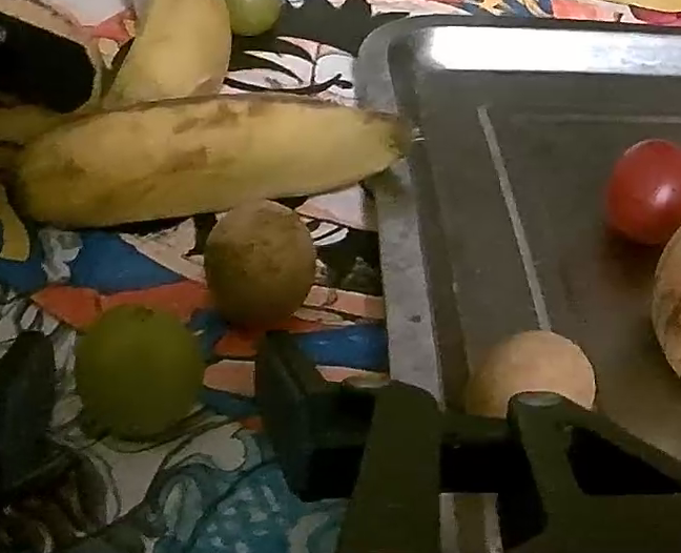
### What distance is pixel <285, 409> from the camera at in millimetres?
About 112 mm.

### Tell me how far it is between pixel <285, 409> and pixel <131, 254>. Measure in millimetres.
About 99 mm.

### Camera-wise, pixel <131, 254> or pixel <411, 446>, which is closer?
Pixel <411, 446>.

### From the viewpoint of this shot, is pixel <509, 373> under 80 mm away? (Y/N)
N.

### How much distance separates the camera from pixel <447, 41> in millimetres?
About 291 mm.

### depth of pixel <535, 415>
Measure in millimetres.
About 93 mm.

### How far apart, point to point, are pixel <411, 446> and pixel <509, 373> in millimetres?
About 77 mm.

